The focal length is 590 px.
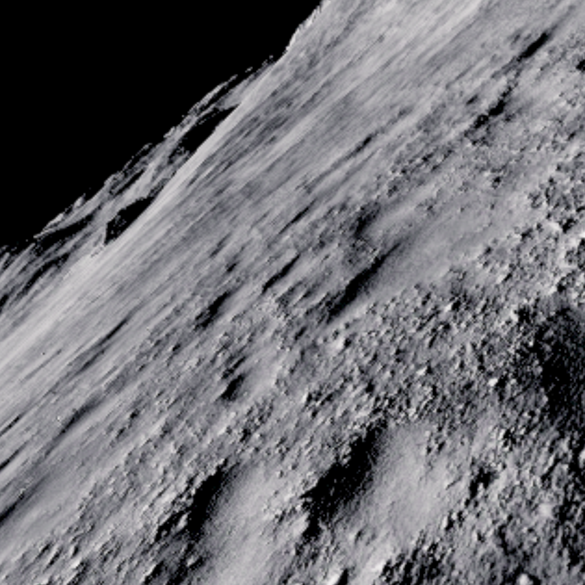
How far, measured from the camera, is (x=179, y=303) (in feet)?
29.2

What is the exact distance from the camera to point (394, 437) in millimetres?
2974

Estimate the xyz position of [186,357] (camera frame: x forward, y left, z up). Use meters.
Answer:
(6.32, 1.14, -0.71)

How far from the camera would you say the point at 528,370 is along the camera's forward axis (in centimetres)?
281

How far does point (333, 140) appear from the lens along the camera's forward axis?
13.6 metres

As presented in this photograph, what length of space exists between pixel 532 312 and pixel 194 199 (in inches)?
838

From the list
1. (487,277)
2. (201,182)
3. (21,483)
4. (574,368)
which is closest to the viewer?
(574,368)

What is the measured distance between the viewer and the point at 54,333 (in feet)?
54.3

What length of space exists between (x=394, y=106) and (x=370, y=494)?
10750 mm

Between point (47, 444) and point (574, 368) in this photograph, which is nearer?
point (574, 368)

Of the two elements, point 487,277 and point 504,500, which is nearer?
point 504,500

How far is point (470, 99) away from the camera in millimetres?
8568

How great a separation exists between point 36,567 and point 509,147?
17.7ft

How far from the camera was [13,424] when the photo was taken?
882 centimetres

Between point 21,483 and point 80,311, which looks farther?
point 80,311

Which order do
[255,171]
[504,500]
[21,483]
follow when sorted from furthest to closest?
[255,171] > [21,483] > [504,500]

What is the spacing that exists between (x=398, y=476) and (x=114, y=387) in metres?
5.12

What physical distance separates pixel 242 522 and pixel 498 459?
4.64ft

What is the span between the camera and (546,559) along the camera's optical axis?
193 centimetres

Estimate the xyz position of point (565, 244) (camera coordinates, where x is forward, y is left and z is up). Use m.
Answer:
(3.60, -1.63, 0.28)

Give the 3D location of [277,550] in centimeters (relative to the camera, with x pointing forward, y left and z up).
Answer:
(276, 7, -122)

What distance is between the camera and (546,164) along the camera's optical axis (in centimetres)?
485

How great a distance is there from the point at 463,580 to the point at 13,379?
13476 millimetres
